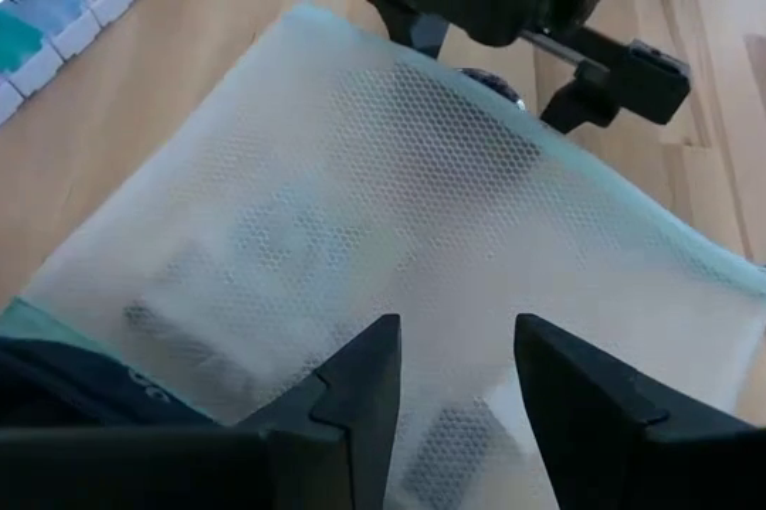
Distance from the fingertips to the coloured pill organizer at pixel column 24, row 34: 31 centimetres.
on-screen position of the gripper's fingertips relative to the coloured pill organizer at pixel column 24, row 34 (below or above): Below.
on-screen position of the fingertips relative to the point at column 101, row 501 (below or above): Above.
